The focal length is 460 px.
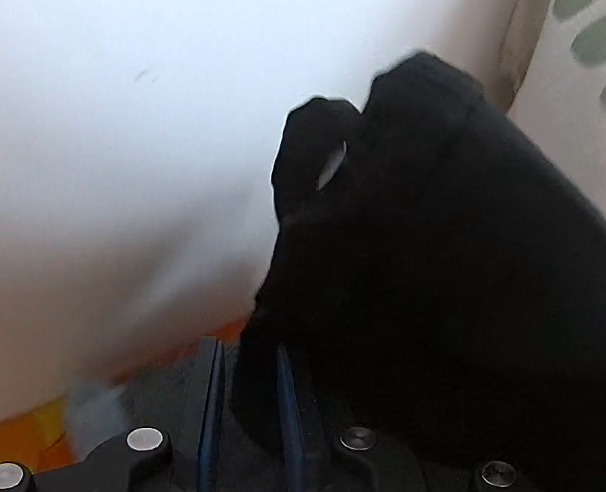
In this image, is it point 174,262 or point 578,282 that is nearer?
point 578,282

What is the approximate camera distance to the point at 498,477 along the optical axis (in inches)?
2.67

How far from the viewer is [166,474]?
0.071 metres

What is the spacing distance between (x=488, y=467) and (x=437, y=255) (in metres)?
0.045

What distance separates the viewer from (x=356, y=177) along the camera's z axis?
0.101 m

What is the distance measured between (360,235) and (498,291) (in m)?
0.033

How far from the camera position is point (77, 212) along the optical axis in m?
0.173

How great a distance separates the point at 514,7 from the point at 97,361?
43.8cm

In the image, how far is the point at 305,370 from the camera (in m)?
0.104

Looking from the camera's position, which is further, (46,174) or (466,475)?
(46,174)

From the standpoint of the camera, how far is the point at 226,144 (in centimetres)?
21.3

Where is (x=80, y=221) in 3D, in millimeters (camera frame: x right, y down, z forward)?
(-93, -10, 177)

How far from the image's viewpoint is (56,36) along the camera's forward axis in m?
0.124

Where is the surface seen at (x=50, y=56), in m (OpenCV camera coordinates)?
(-0.083, -0.064, 0.127)

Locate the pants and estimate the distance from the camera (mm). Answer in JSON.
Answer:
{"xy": [446, 274], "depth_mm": 96}

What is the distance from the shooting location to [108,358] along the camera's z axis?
9.50 inches

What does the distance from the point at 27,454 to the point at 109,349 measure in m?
0.077
